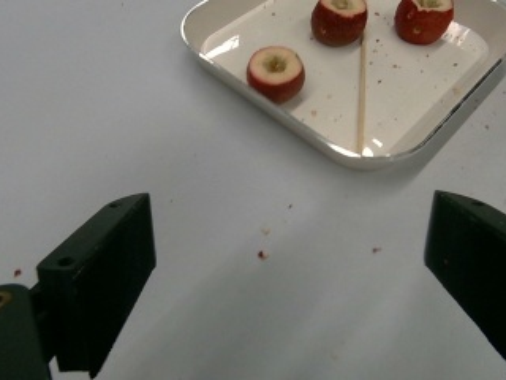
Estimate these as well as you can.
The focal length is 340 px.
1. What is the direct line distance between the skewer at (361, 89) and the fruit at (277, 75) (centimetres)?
About 4.9 centimetres apart.
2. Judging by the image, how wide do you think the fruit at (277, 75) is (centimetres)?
I'd say 3.0 centimetres.
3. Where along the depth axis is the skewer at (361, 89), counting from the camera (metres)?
Roughly 0.184 metres.
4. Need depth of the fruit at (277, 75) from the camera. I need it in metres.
I'd say 0.168 metres.
